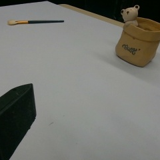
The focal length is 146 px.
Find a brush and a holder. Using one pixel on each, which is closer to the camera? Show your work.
Brush: pixel (34, 22), depth ≈ 43.8 cm
Holder: pixel (140, 40), depth ≈ 26.6 cm
Compare the depths: 26.6 < 43.8
Closer to the camera: holder
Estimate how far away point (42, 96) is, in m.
0.219
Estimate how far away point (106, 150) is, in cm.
16.4
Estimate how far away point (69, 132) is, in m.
0.178
